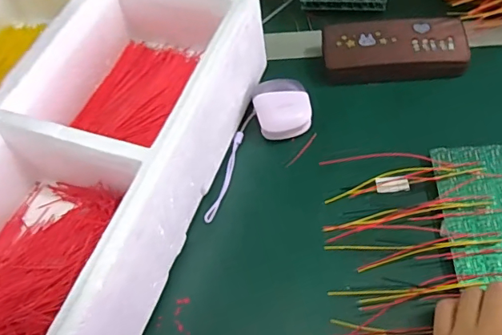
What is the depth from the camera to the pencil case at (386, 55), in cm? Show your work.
Edge pixels: (322, 54), (469, 45)
Physical size across the view ≈ 15.8 cm
Apparent size = √((469 − 322)² + (54 − 45)²) = 147 px
Focal length ≈ 460 px
Depth = focal length × physical size / apparent size = 460 × 15.8 / 147 = 49.4 cm
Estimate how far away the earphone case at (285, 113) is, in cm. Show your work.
Edge pixels: (282, 78), (282, 140)
Physical size across the view ≈ 6.2 cm
Apparent size = 140 − 78 = 62 px
Depth = focal length × physical size / apparent size = 460 × 6.2 / 62 = 46.0 cm
